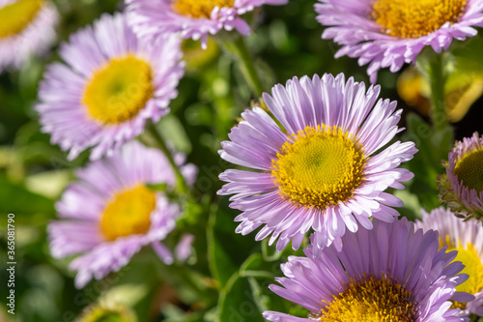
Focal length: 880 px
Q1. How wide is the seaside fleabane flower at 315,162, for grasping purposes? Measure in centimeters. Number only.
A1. 3

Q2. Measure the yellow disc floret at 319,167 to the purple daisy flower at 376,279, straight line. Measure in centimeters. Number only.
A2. 2

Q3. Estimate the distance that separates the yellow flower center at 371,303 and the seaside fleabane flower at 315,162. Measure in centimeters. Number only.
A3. 3

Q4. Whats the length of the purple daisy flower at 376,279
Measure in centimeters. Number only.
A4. 3

